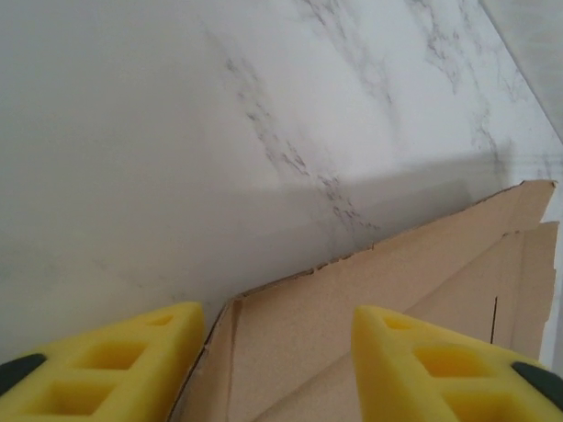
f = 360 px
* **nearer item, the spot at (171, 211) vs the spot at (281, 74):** The spot at (171, 211).
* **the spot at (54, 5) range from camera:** 7cm.
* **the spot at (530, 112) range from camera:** 36cm.
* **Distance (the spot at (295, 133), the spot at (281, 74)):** 2cm.
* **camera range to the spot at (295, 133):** 12cm.
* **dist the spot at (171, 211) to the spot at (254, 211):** 3cm.
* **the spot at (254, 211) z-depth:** 11cm.
